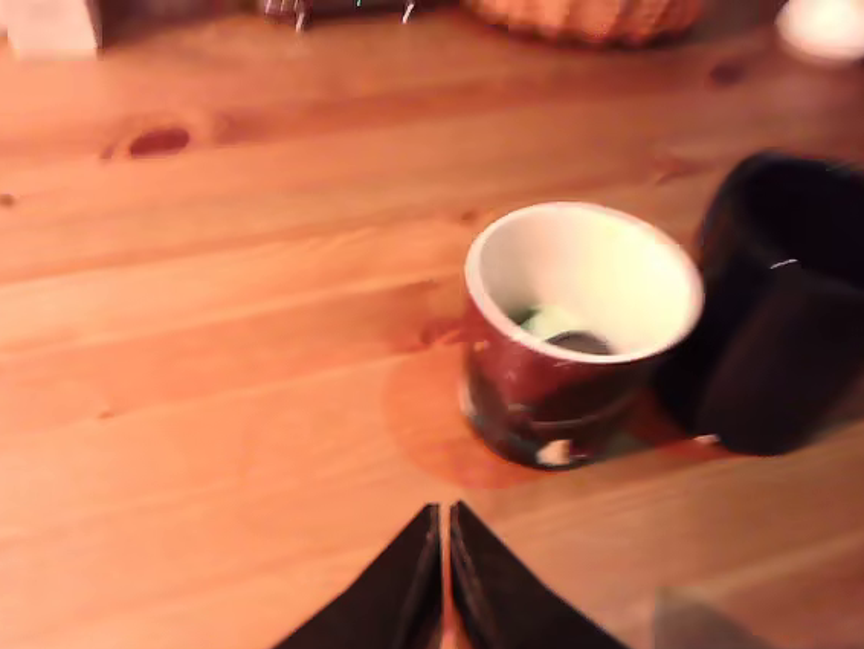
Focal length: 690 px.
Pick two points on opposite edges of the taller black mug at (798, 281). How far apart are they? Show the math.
Physical span ≈ 12.3 cm
Opposite edges: (754, 454), (829, 162)
Span in pixels = √((829 − 754)² + (454 − 162)²) = 301 px
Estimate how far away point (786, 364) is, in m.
0.262
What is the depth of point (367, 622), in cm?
8.8
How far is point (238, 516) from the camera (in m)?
0.269
